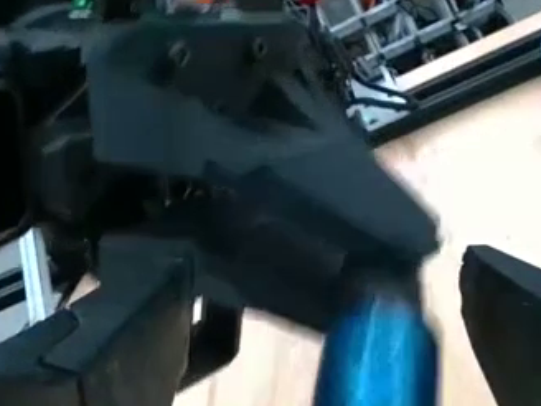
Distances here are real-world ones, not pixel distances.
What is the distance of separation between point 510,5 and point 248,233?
7.626ft

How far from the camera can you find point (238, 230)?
0.436ft

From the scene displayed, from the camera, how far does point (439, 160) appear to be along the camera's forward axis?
49.3 cm

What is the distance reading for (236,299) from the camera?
123mm

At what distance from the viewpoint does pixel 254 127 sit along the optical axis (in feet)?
0.40

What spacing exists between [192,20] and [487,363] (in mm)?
92

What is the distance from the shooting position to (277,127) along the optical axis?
0.12 m

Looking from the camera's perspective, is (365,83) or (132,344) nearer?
(132,344)

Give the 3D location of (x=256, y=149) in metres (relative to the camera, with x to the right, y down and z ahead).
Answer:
(-0.003, -0.011, 0.109)

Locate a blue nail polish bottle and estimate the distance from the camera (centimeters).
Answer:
(376,368), 8.3 centimeters

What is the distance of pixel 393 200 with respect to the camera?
0.11m

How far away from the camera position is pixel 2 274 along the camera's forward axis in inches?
29.16

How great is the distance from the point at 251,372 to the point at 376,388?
313 mm

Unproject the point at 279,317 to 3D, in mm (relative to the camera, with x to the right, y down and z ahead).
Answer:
(2, 24, 116)

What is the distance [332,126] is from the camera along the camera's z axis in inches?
4.82

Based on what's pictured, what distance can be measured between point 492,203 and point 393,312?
348 mm

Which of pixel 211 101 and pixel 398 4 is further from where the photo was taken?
pixel 398 4

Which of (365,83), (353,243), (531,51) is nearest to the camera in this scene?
(353,243)
